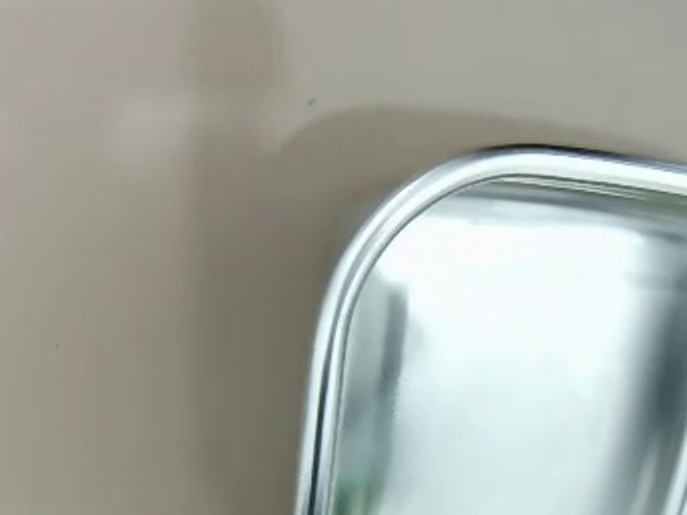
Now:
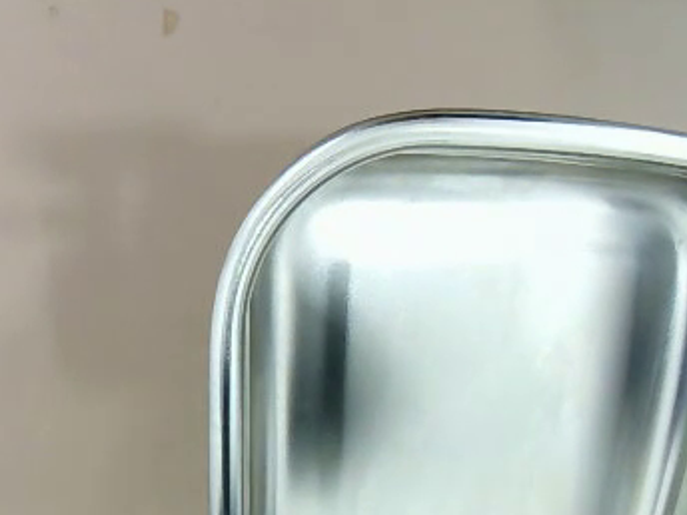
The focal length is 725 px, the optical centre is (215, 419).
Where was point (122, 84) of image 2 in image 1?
[92, 65]
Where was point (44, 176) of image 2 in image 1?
out of view
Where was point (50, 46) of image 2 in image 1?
out of view
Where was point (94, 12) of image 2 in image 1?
out of view
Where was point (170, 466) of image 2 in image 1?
out of view
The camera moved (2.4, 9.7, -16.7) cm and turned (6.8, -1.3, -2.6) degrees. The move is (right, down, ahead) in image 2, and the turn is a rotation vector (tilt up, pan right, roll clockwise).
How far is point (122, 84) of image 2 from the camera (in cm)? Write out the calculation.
Same point in image 1: (92, 65)
Lens distortion: too large to triangulate
Estimated depth ≈ 30.2 cm
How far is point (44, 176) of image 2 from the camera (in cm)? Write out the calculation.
Same point in image 1: out of view, so can't triangulate
Estimated depth ≈ 31.5 cm
